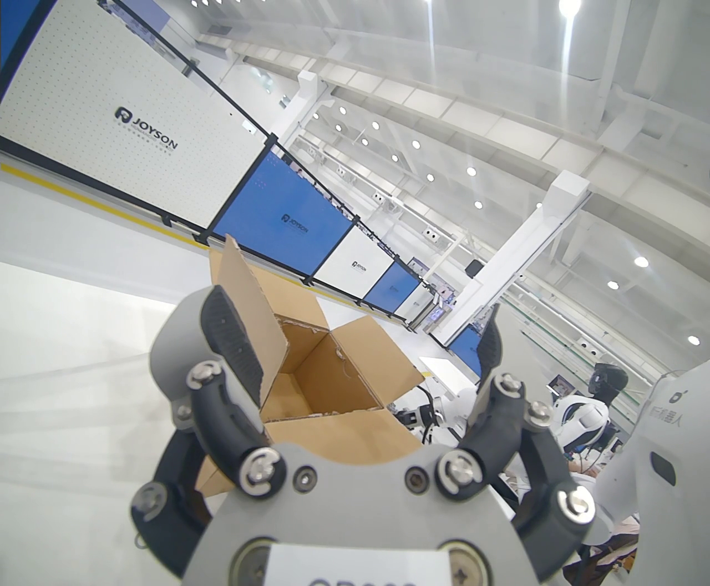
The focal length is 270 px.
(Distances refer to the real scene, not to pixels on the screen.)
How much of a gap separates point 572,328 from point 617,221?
3.62 metres

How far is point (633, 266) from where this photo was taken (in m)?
7.35

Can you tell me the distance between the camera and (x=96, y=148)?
5.369 feet

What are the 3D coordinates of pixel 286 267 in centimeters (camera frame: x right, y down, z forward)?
(-94.9, -33.0, 336.1)

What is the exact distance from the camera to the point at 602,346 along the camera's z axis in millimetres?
8135

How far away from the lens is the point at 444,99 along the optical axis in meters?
8.00

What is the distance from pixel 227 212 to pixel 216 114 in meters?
0.83

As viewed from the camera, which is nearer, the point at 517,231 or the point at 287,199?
the point at 287,199

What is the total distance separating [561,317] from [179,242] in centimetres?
1064.1

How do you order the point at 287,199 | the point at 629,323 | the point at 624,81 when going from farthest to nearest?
the point at 629,323 → the point at 624,81 → the point at 287,199

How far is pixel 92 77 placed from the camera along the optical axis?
1.40 m

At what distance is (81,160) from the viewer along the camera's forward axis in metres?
1.62

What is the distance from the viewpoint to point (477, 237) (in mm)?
8992

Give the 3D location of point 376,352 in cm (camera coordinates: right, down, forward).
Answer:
(3.7, 14.5, 65.0)

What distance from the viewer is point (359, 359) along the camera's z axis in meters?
0.63

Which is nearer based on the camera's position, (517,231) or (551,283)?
(517,231)

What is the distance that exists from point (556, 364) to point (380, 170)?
29.102 ft

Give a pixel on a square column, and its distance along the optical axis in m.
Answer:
[515, 261], 7.796 m
